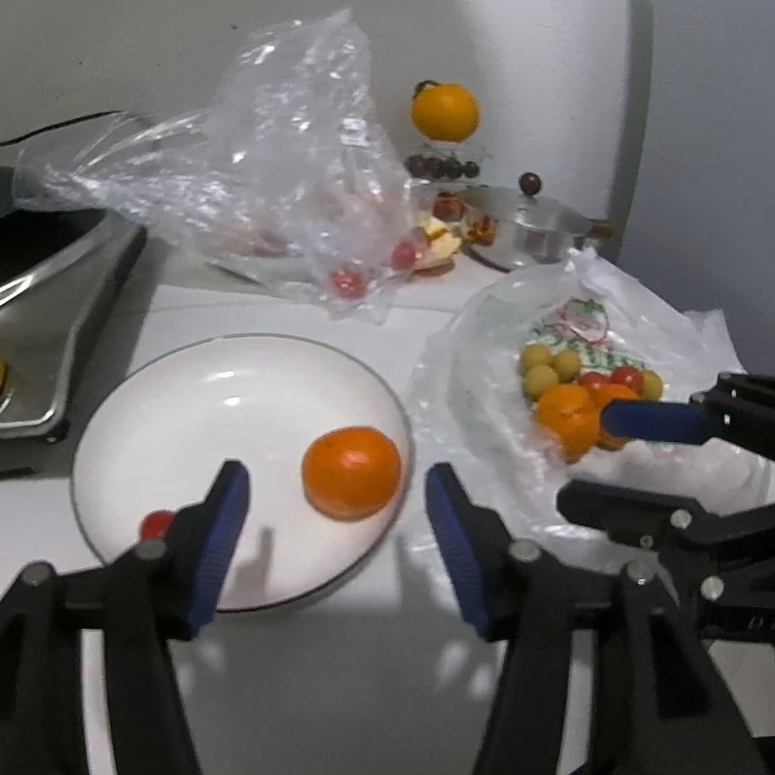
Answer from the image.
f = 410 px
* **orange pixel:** (352,463)
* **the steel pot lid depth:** 403 mm
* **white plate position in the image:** (217,420)
